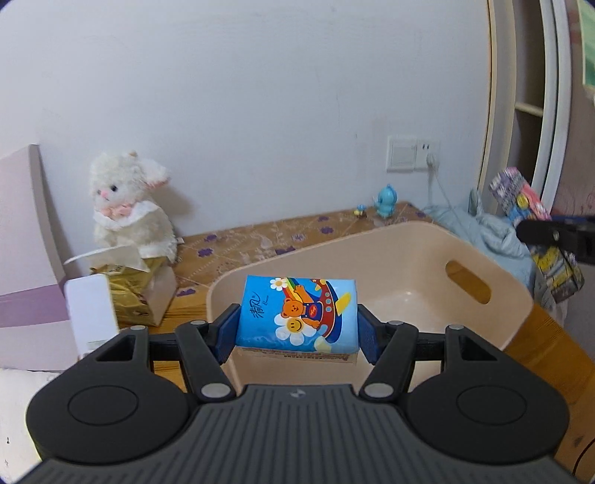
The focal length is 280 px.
Seen from the camera, the spot at pixel (182,27) lies at a depth of 14.2 inches.
The picture puts the spot at pixel (386,375) at a depth of 2.6 inches.
The spot at pixel (354,171) is at a depth of 24.4 inches.
Along the optical axis, the spot at pixel (177,22) lies beyond the spot at pixel (255,305) by 8.3 inches.
The camera sees the spot at pixel (212,371) at a depth of 2.7 inches.
